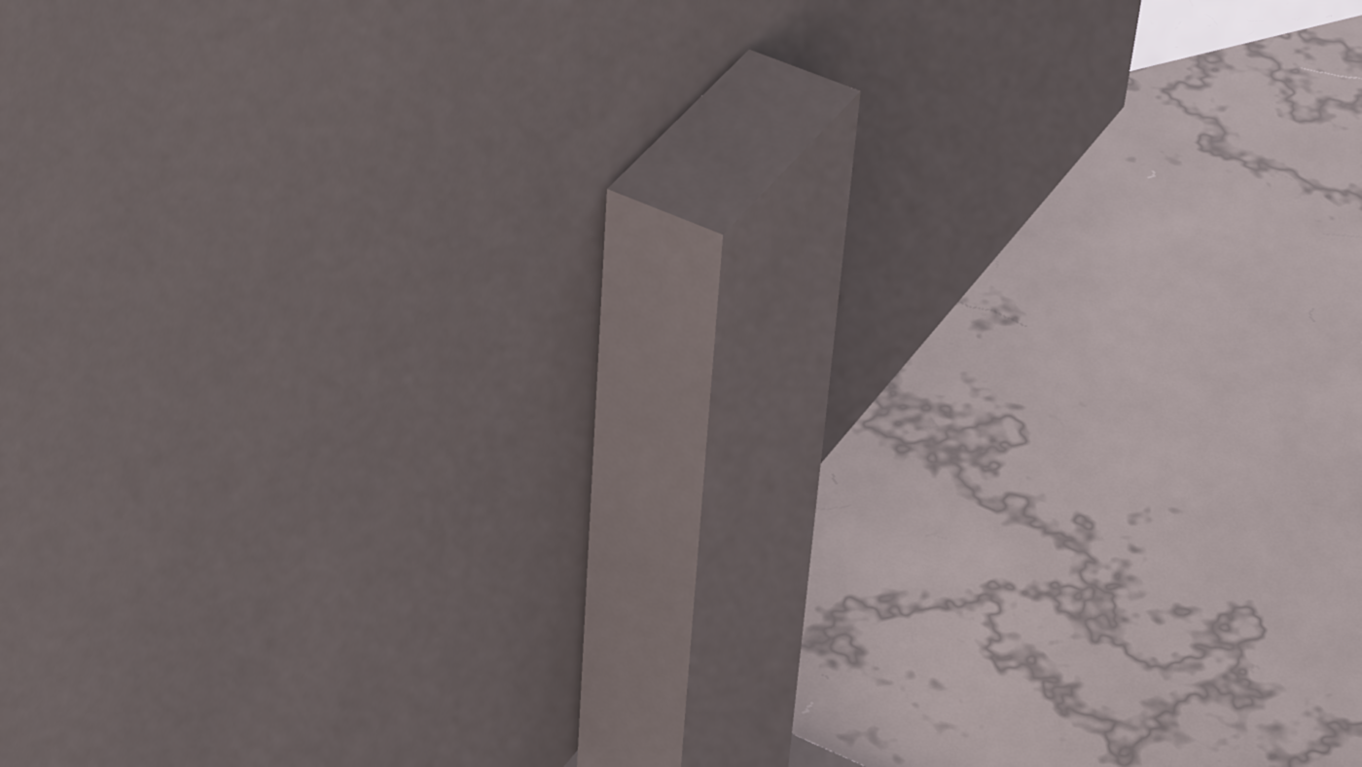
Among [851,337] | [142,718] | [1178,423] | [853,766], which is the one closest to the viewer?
[142,718]

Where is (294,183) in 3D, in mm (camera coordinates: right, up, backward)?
(-61, 32, -562)

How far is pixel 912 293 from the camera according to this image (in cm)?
86.1

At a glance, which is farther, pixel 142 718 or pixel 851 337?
pixel 851 337

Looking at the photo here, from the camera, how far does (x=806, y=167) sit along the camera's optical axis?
687mm

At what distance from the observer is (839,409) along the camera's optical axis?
84.4 cm

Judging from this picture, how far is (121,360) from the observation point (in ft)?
1.753

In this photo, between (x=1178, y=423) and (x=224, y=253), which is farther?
(x=1178, y=423)

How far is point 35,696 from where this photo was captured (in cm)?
54.9

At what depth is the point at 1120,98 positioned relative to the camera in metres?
0.959

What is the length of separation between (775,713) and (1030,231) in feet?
1.191

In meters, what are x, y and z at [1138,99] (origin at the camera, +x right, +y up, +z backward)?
(0.152, 0.094, -1.186)

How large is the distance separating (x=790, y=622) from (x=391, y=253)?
20.8cm

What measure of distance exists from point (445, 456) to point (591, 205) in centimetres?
5.6

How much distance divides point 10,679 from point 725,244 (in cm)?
18.0

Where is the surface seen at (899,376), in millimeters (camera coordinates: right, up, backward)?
(65, 2, -1070)

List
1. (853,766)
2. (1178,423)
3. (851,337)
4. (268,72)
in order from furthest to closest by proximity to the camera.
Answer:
(1178,423), (853,766), (851,337), (268,72)

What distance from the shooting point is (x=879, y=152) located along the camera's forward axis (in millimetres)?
803

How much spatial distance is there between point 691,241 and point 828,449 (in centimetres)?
19.0

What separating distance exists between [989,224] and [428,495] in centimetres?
28.0

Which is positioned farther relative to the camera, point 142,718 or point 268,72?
point 142,718

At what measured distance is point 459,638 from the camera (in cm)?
69.0

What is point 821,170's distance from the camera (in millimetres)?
695
